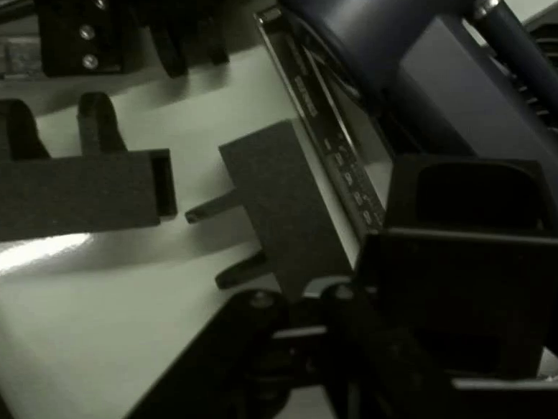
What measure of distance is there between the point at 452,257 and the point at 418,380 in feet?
0.156

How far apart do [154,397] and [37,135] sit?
17.6 cm

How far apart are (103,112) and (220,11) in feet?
0.216

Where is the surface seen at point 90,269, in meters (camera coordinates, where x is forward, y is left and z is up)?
(0.259, 0.086, -0.027)

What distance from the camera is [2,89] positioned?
0.813 feet

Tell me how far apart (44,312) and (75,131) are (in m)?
0.086

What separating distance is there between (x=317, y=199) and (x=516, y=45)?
0.102 meters

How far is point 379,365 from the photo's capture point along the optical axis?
9.2 centimetres

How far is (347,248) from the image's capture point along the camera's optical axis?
9.75 inches

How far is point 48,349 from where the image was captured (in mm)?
265

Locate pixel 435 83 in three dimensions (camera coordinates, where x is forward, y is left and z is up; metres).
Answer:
(0.190, -0.059, 0.047)

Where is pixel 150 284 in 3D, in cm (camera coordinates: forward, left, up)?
(26.0, 5.9, -3.5)

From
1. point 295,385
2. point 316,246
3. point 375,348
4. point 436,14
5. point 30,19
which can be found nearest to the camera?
point 375,348

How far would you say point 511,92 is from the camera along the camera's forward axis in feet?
0.632

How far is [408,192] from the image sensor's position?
5.64 inches

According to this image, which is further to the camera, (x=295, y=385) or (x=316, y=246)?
(x=316, y=246)

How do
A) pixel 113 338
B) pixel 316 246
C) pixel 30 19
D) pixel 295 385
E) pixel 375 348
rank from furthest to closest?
pixel 113 338 > pixel 30 19 > pixel 316 246 > pixel 295 385 > pixel 375 348

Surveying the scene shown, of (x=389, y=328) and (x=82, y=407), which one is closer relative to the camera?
(x=389, y=328)

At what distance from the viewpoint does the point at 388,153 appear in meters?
0.243

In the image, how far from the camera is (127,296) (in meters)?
0.260

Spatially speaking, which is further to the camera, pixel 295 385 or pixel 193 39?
pixel 193 39

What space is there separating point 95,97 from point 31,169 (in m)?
0.037

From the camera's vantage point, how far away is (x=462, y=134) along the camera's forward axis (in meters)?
0.192
